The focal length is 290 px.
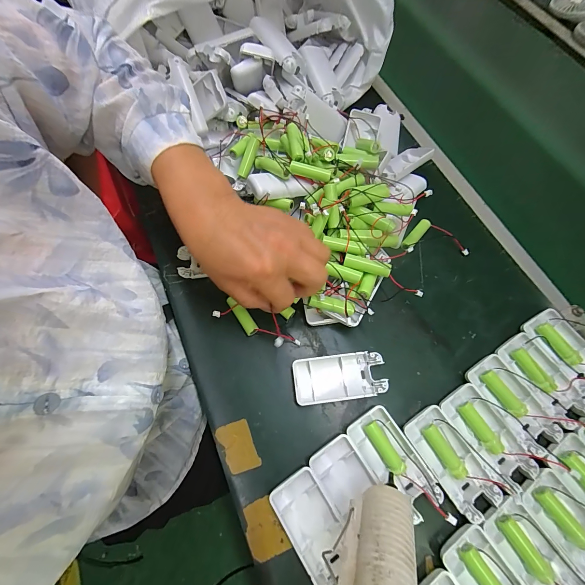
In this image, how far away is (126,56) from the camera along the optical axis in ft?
0.838

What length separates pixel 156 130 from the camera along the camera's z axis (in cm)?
25.0

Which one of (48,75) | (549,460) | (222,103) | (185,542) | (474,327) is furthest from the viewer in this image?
(185,542)

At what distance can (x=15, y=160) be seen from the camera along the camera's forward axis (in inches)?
6.63

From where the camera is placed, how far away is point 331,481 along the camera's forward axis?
0.275 meters

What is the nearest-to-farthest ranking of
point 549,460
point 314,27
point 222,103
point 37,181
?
point 37,181, point 549,460, point 222,103, point 314,27

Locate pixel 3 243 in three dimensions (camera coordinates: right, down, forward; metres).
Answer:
(-0.173, -0.029, 0.174)

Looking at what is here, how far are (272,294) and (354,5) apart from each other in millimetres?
435

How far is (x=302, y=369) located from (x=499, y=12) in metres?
0.774

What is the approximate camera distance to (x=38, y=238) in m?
0.194

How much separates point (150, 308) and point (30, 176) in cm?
11.4

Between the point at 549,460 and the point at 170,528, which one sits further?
the point at 170,528

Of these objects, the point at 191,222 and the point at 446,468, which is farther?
the point at 446,468

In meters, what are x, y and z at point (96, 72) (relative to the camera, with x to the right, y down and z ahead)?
(-0.161, -0.181, 0.239)

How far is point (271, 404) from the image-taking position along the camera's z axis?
30.4 cm

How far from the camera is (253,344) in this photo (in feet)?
1.075

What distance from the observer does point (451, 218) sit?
38.9 cm

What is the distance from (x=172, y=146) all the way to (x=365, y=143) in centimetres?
25.2

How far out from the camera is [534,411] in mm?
292

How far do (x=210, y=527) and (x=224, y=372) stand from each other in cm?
80.6

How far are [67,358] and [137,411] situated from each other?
6.0cm

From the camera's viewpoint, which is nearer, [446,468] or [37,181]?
[37,181]

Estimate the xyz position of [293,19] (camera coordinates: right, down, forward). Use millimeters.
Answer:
(2, -398, 424)
